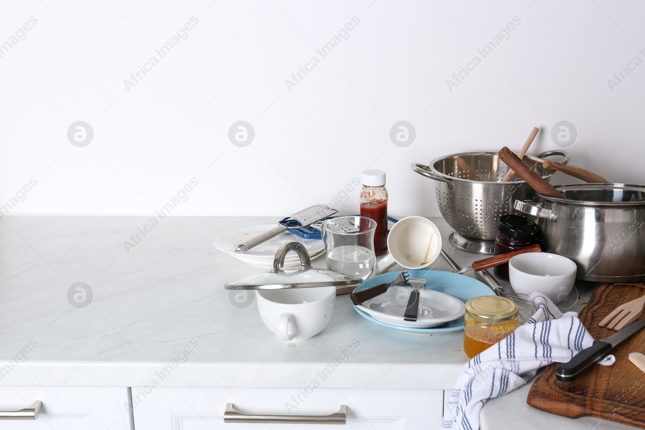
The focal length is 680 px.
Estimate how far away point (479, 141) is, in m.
1.437
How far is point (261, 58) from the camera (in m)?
1.408
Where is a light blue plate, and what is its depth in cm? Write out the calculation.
Location: (435, 283)
Edges: (353, 304), (493, 291)
Span in the image = √((493 - 353)² + (304 - 291)²) = 141 px
Real span ≈ 23.8 cm
Depth = focal length · real span / span in the image = 680 · 23.8 / 141 = 114.8 cm
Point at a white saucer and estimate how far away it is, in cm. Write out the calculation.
Location: (427, 307)
Edges: (356, 306), (465, 309)
Span in the image = √((465 - 356)² + (309 - 306)²) = 109 px
Real span ≈ 17.2 cm
Depth = focal length · real span / span in the image = 680 · 17.2 / 109 = 107.3 cm
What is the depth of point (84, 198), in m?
1.518
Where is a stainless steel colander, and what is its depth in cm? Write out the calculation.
Location: (480, 189)
Edges: (436, 195), (567, 162)
Span in the image = √((567 - 436)² + (195 - 162)²) = 135 px
Real span ≈ 25.6 cm
Depth = focal length · real span / span in the image = 680 · 25.6 / 135 = 128.9 cm
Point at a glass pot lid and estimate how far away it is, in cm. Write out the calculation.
Location: (293, 274)
Edges: (224, 285), (360, 279)
Span in the image = √((360 - 224)² + (285 - 279)²) = 136 px
Real span ≈ 21.3 cm
Depth = focal length · real span / span in the image = 680 · 21.3 / 136 = 106.5 cm
